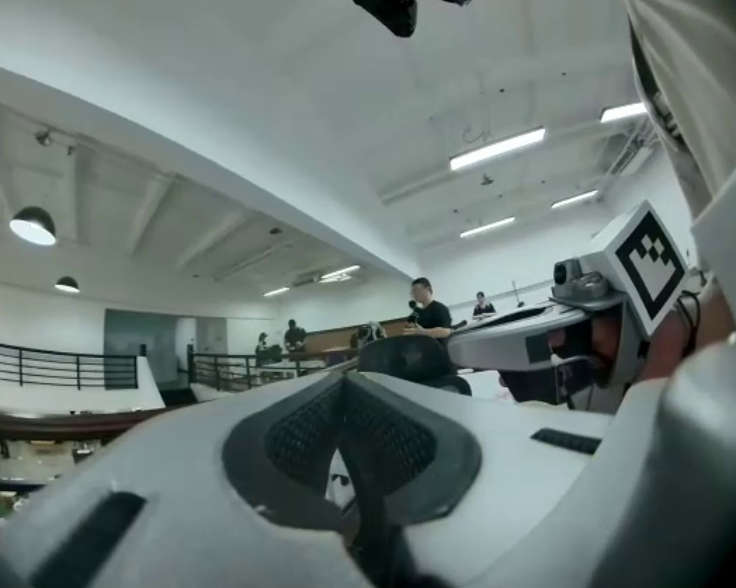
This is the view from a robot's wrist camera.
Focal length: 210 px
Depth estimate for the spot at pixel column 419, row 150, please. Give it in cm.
~295.4 centimeters.

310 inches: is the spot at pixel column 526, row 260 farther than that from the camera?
No.

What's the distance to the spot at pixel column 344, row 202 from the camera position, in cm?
~227.8 centimeters.

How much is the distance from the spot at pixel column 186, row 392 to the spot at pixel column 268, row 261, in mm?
~4980 millimeters.

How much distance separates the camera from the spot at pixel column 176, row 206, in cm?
~288.0 centimeters.

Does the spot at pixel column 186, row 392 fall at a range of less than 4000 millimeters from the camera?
No.

